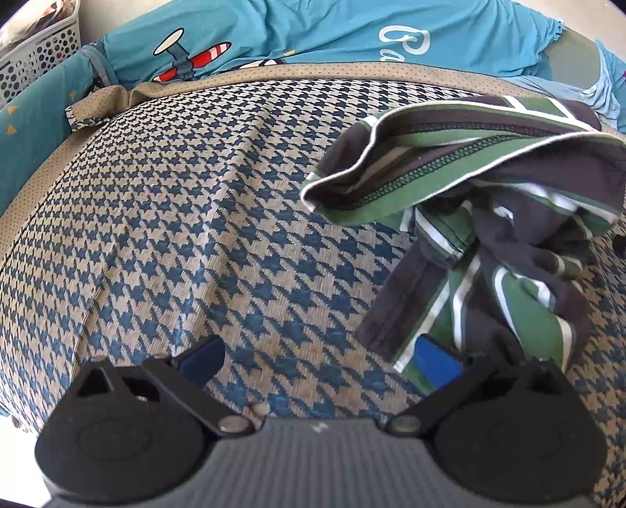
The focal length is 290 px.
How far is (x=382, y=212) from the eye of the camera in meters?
0.149

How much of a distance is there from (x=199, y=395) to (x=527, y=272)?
5.69 inches

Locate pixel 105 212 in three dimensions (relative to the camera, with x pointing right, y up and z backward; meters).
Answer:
(-0.223, 0.060, -0.239)

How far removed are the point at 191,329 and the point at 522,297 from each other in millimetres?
183

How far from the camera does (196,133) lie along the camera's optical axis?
0.298 meters

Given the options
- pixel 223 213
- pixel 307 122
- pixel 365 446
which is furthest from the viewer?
pixel 307 122

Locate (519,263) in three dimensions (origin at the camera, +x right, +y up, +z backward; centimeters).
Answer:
(9.8, 0.3, -11.9)

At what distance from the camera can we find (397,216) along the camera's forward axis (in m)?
0.196

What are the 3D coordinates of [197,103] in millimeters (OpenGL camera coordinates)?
(-175, 238, -343)

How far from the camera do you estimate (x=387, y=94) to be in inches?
12.41

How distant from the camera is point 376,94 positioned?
0.315 meters

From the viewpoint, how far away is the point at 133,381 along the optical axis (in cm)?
7.8

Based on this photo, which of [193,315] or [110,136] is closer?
[193,315]

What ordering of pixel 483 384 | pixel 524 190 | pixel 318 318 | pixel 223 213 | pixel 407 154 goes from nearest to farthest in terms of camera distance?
1. pixel 483 384
2. pixel 524 190
3. pixel 407 154
4. pixel 318 318
5. pixel 223 213

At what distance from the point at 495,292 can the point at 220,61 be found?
0.496 meters

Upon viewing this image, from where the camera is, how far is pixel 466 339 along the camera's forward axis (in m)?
0.138

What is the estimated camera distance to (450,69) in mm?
326

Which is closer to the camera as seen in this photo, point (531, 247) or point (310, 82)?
point (531, 247)

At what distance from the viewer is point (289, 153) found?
26.2 cm

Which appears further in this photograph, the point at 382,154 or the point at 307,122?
the point at 307,122

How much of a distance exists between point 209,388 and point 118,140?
38.0 centimetres

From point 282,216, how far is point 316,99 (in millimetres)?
196

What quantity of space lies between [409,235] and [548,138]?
124 millimetres
